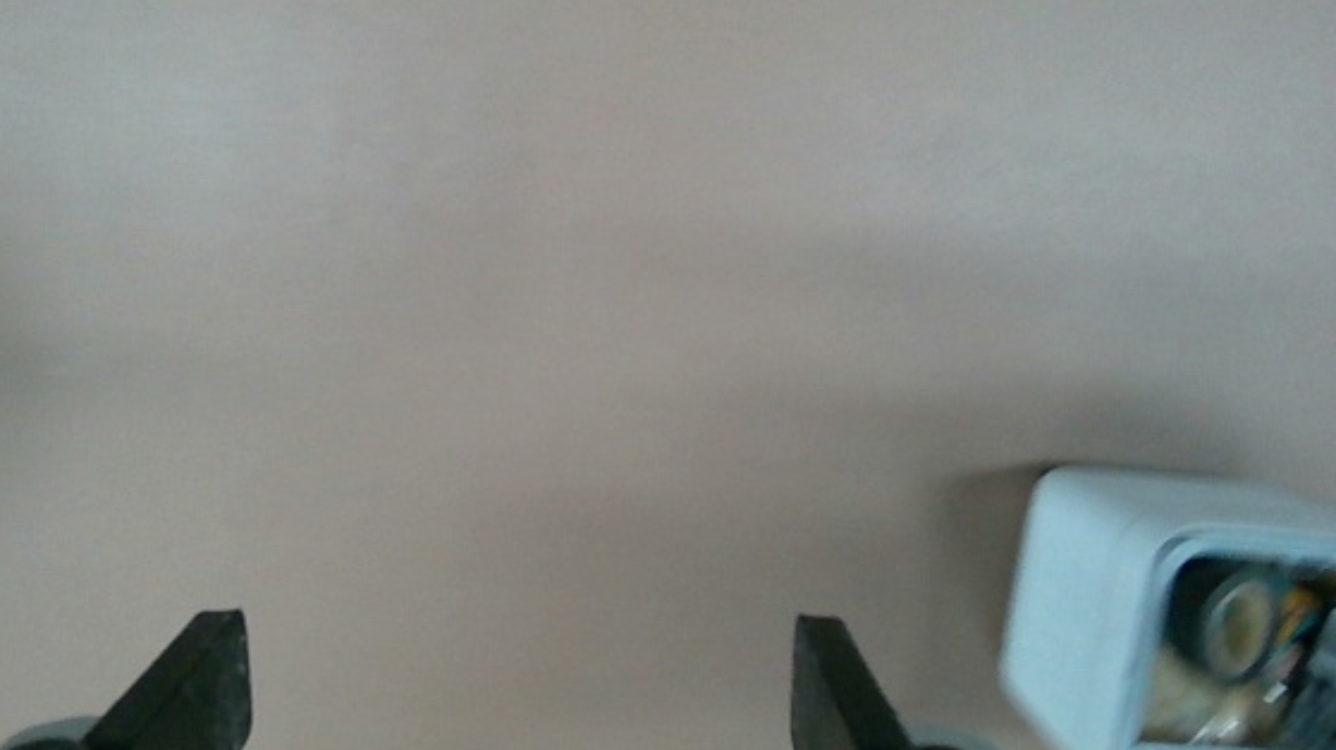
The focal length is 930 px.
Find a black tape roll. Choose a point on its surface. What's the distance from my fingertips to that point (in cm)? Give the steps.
Where the fingertips would meet: pixel (520, 675), depth ≈ 16.4 cm
Black tape roll: pixel (1227, 603), depth ≈ 43.3 cm
Ahead = object depth − fingertip depth = 43.3 − 16.4 = 26.9 cm
Right of the fingertips ≈ 31.6 cm
Down from the fingertips ≈ 6.9 cm
Straight-line distance = √(ahead² + right² + down²) = √(26.9² + 31.6² + 6.9²) = 42.1 cm
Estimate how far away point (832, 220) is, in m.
0.507
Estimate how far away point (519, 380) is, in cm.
51.5
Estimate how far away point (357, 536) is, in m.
0.526
